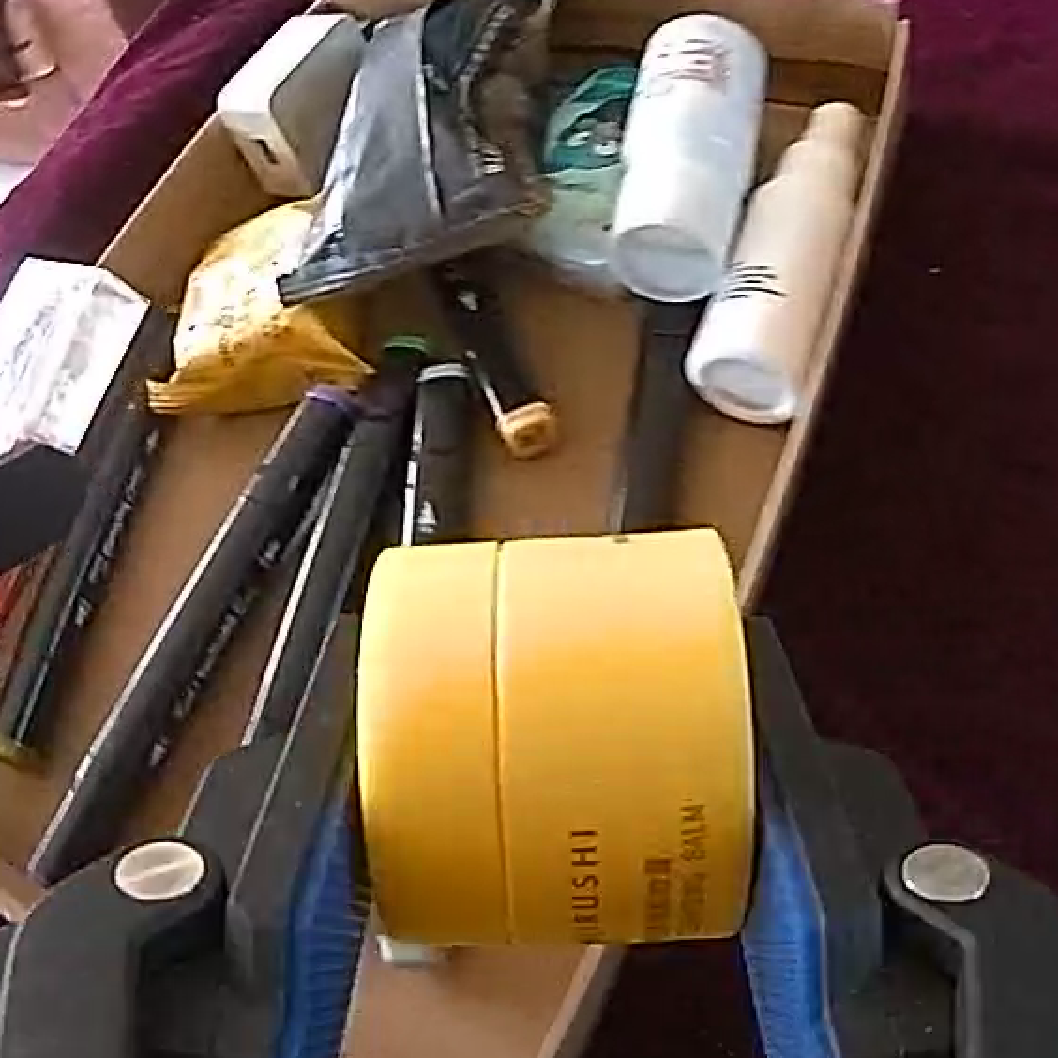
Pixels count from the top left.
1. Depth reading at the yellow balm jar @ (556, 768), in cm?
9.2
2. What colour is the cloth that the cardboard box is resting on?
Dark maroon or burgundy
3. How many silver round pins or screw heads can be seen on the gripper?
Two
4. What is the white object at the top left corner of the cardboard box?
A boxy white charger or power adapter
